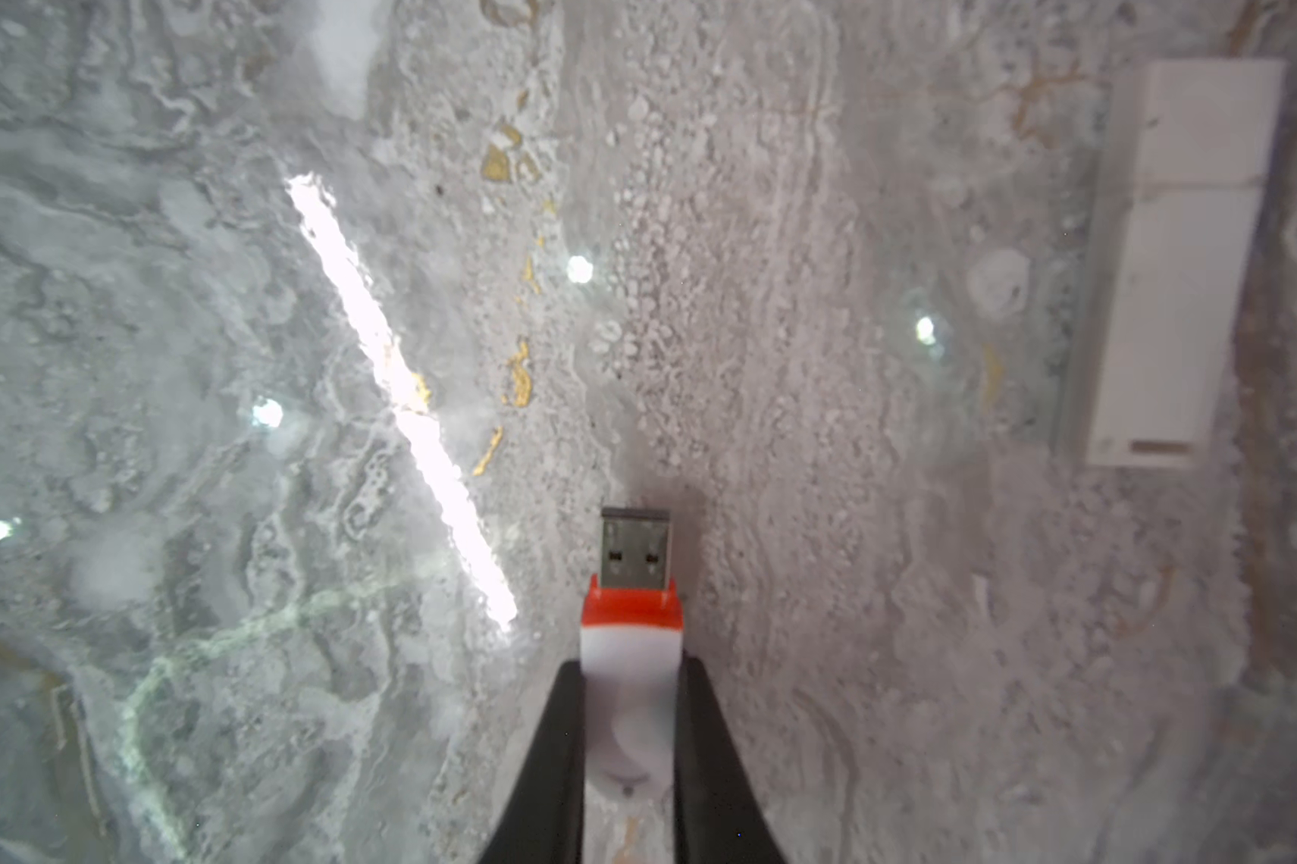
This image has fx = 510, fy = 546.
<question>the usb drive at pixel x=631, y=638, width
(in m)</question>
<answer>0.017 m</answer>
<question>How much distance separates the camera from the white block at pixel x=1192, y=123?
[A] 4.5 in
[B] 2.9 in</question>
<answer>B</answer>
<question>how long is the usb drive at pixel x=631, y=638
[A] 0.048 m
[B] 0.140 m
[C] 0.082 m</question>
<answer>A</answer>
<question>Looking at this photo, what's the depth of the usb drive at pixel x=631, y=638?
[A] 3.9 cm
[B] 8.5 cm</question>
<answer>B</answer>
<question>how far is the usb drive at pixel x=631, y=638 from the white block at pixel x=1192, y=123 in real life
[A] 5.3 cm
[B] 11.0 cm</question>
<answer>B</answer>
